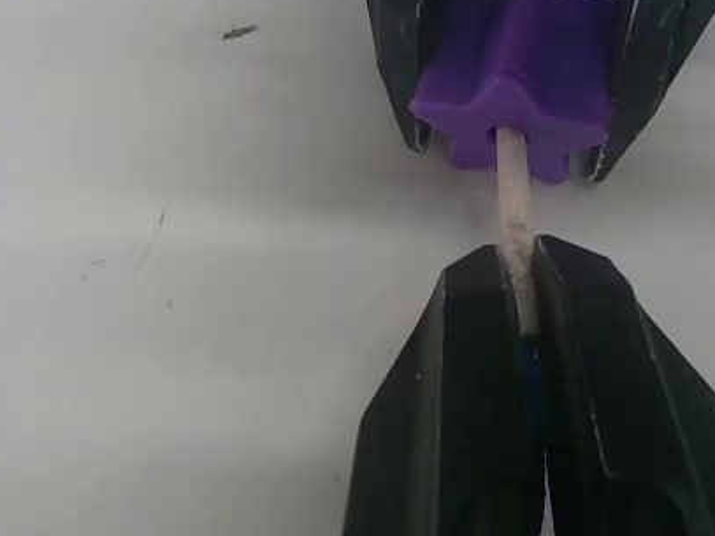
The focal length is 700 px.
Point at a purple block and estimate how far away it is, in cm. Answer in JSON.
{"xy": [524, 62], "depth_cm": 10.9}
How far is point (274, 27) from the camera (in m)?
0.153
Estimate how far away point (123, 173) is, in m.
0.134
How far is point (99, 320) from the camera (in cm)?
11.9
